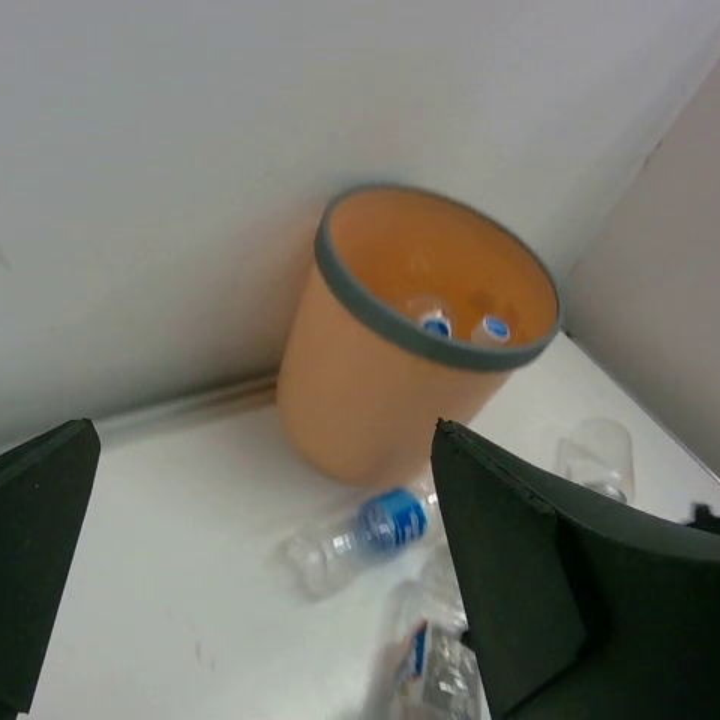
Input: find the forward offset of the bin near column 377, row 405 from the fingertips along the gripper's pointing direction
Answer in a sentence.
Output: Counting only the direction the gripper points, the bin near column 377, row 405 is ahead of the jaw tips by 232 mm.
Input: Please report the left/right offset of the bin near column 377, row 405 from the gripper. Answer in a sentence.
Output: For the fingers to line up with the bin near column 377, row 405, the hand should shift 93 mm right.
